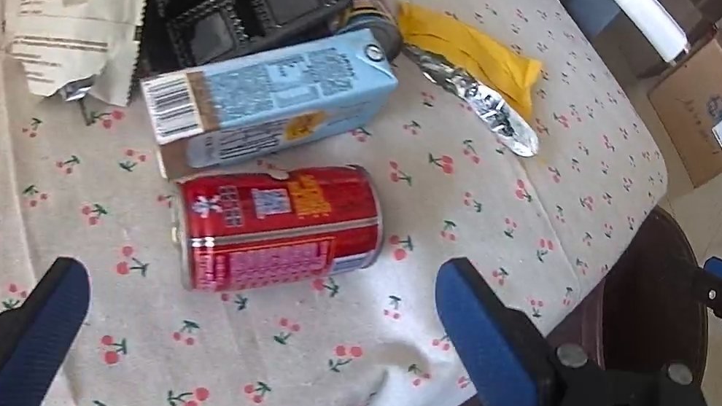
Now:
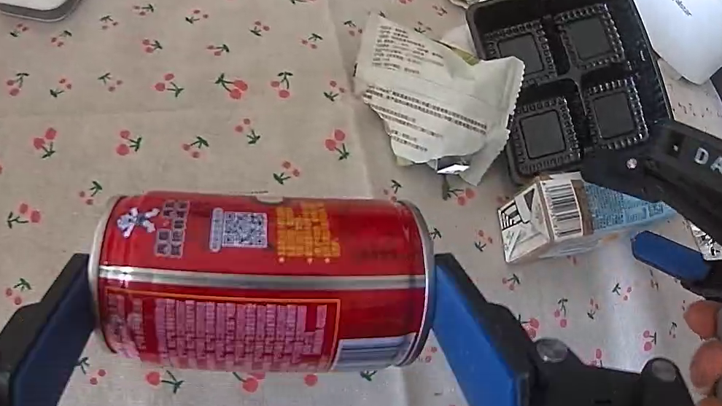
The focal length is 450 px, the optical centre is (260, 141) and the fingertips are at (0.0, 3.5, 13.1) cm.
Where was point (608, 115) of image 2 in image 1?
out of view
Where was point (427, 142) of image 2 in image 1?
[51, 74]
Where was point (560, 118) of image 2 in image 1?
[224, 16]
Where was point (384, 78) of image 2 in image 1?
[19, 25]
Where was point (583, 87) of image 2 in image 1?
out of view
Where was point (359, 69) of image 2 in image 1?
[8, 24]
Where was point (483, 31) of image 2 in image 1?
out of view
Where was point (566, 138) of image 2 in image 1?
[233, 34]
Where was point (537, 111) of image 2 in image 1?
[198, 15]
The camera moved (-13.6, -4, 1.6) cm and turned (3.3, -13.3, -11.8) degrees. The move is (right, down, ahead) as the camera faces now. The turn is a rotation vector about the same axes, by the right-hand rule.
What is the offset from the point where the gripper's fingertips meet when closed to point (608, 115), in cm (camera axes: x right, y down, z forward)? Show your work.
Same point in image 1: out of view, so can't triangulate
Depth: about 20.9 cm
Right of the camera: about 20.8 cm
Down from the camera: about -1.5 cm
From the fingertips = (right, down, depth) - fingertips = (20.8, -1.5, 20.9) - (0.0, 3.5, 13.1) = (20.8, -5.0, 7.8) cm
Between the fingers? no
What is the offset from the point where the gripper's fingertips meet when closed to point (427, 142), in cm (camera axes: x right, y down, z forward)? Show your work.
Same point in image 1: (51, 74)
Lens distortion: too large to triangulate
Depth: about 22.3 cm
Right of the camera: about 8.7 cm
Down from the camera: about 0.1 cm
From the fingertips = (right, down, depth) - fingertips = (8.7, 0.1, 22.3) - (0.0, 3.5, 13.1) = (8.7, -3.4, 9.2) cm
Between the fingers? no
